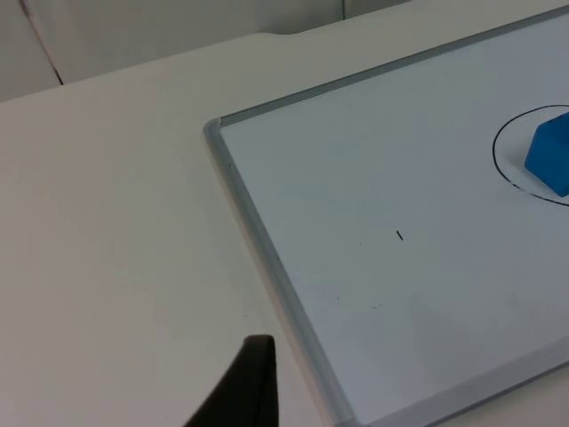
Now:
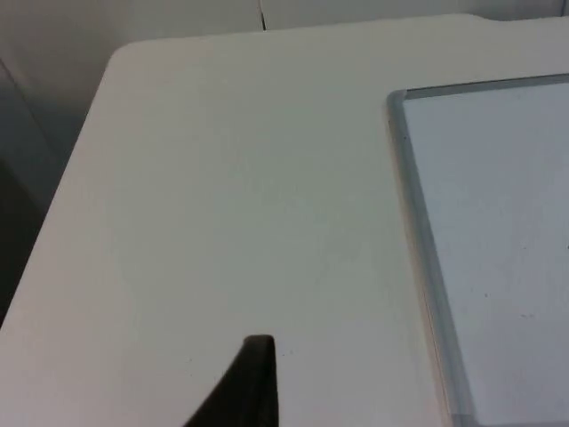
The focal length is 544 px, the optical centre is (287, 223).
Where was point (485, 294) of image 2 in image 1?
[337, 297]
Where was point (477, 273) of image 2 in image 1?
[326, 279]
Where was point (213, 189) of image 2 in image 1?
[42, 266]
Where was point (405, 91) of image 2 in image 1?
[219, 119]
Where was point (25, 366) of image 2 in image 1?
out of view
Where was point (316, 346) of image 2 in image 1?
[189, 402]
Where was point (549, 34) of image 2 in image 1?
[337, 39]
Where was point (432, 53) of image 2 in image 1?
[237, 77]
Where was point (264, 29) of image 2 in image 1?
[62, 84]
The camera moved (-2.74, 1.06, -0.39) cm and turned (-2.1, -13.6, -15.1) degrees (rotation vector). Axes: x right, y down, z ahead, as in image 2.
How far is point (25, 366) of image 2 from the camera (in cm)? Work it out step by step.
In image 1: out of view, so can't triangulate
Depth by eye ≈ 43.6 cm
